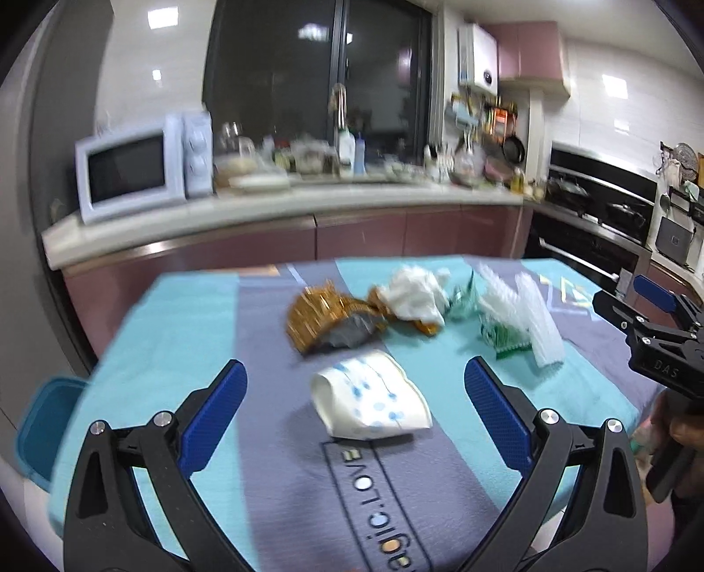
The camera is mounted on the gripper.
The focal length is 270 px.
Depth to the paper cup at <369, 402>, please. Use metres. Roughly 0.191 m.
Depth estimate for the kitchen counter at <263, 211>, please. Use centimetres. Roughly 63.4 cm.
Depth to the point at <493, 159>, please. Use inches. Roughly 73.8 in.
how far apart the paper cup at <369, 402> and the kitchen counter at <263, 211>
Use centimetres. Roughly 57.1 cm.
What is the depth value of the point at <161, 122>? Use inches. Roughly 19.3 in.
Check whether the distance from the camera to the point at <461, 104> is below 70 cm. No.
